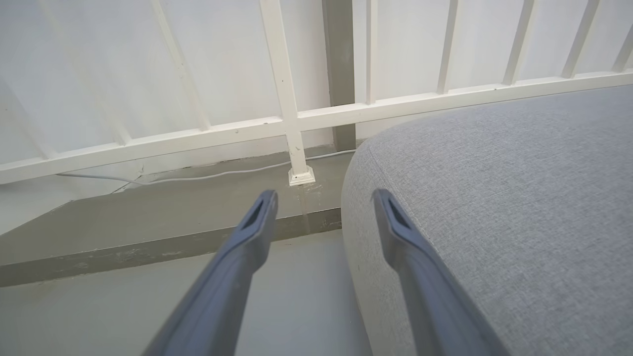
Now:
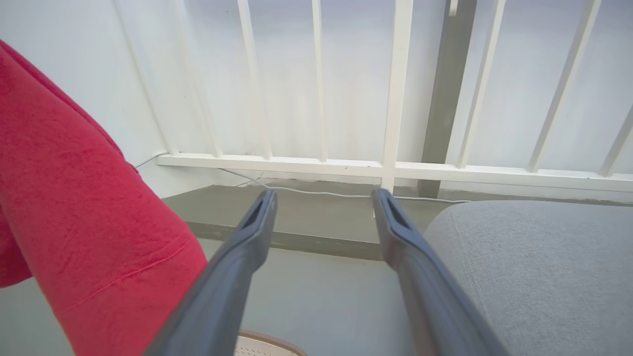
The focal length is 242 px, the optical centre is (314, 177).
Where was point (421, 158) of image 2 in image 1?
[329, 105]
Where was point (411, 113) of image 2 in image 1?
[307, 56]
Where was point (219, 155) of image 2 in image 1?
[50, 155]
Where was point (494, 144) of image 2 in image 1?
[399, 77]
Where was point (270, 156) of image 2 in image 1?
[127, 139]
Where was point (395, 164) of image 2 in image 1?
[298, 114]
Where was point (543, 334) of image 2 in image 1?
[561, 293]
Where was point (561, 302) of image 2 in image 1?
[561, 224]
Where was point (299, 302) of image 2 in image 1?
hidden
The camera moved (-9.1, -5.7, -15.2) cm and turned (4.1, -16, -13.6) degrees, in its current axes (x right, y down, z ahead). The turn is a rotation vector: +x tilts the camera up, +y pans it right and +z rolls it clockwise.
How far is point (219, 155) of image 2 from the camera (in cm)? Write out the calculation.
Match in image 1: (50, 155)
Lens distortion: too large to triangulate
Depth by eye: about 86.0 cm
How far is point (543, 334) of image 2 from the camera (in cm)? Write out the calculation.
Match in image 1: (561, 293)
Lens distortion: too large to triangulate
Depth by eye: about 22.8 cm
